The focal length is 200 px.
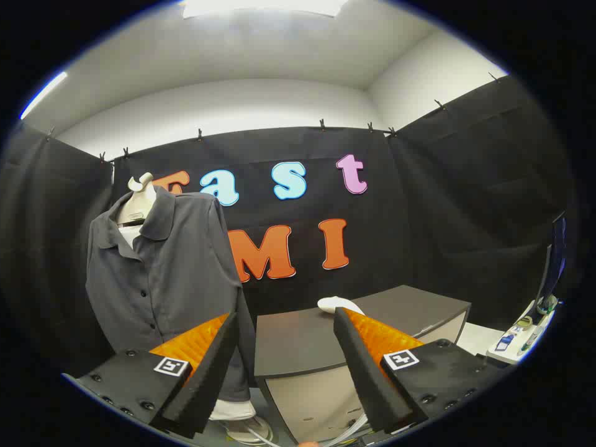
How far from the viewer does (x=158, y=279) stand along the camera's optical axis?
0.378m

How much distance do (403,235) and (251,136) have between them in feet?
4.236

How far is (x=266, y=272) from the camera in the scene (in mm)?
1145

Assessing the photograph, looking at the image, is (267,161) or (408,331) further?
(267,161)

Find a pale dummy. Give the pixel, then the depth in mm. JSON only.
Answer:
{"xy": [140, 197], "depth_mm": 427}

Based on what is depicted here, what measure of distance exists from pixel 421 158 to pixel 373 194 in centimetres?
46.7

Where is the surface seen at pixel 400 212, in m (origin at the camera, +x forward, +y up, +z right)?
(1.324, 0.095, 0.729)

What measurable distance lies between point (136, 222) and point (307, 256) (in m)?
0.955

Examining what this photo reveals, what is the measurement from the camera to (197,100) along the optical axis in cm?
148.9

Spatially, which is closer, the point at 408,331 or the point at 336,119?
the point at 408,331

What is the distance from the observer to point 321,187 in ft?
4.112

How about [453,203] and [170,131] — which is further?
[170,131]

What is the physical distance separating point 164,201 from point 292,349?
1.668 feet

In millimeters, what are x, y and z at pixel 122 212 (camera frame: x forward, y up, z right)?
(407, 44, -482)

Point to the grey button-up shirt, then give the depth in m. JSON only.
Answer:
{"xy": [164, 273], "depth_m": 0.385}

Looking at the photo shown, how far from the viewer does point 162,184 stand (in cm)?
104.4

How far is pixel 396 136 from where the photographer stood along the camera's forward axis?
1.310m

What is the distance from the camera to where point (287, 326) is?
528mm

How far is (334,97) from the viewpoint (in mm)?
1856
